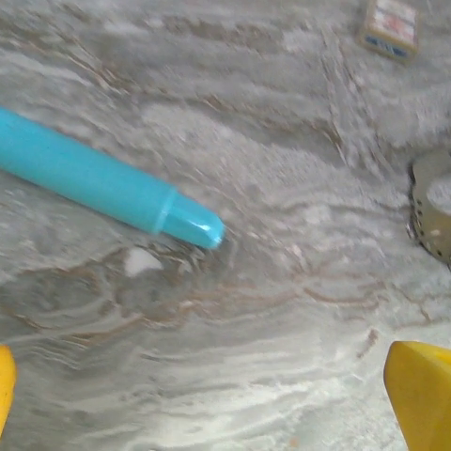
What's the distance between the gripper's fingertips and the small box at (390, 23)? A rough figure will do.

about 44 centimetres

